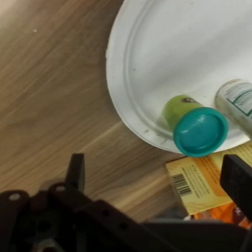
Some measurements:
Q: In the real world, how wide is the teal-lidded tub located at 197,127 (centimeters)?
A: 4.7 cm
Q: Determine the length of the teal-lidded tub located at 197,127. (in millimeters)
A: 68 mm
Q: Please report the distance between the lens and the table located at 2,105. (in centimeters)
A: 26.3 cm
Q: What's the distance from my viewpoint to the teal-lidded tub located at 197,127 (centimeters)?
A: 23.6 cm
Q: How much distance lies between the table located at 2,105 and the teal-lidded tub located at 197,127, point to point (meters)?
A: 0.193 m
